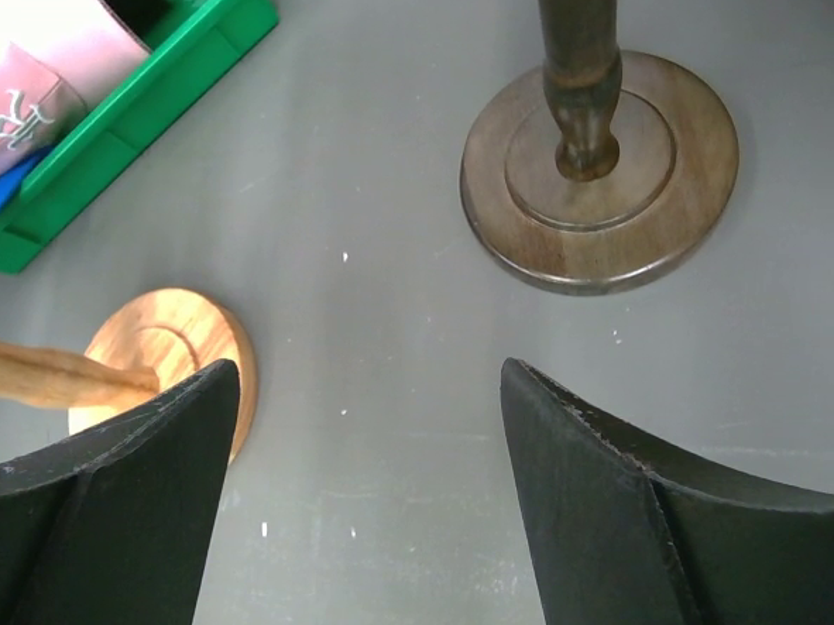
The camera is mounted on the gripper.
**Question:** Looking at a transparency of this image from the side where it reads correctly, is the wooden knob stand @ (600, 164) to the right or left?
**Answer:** Right

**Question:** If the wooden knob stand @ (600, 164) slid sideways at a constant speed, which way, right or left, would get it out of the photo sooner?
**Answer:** Right

